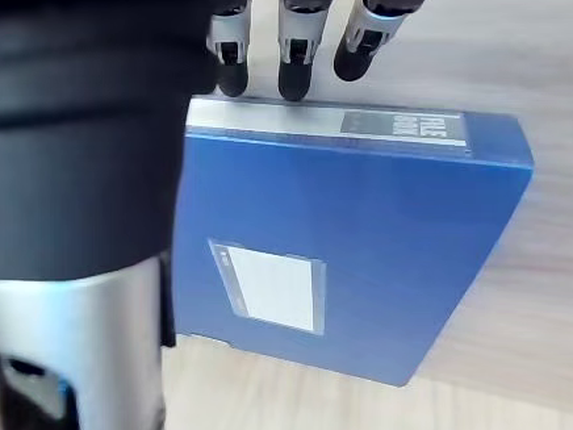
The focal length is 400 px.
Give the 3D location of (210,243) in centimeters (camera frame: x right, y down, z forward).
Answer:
(-4.8, 1.8, 24.6)

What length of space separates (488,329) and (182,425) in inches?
10.63

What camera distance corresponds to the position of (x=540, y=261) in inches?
10.08

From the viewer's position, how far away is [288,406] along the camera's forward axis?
1.227 feet

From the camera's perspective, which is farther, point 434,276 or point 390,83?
point 434,276

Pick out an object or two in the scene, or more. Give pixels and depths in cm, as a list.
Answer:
- blue folder (351, 222): 20.3 cm

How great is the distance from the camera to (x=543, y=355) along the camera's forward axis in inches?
12.90

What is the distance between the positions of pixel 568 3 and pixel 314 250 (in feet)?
0.49

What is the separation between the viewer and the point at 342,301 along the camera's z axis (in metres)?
0.27

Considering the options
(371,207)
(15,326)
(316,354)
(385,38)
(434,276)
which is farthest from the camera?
(316,354)

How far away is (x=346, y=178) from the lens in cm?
17.9

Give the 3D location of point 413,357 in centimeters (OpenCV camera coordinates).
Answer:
(9.6, 10.9, 32.4)

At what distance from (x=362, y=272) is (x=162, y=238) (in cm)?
19.0

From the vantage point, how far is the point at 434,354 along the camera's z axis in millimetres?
360

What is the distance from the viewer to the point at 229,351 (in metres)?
0.40

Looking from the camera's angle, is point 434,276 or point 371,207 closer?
point 371,207

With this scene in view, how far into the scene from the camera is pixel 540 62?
6.24 inches

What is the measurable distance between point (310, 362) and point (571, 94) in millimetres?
296
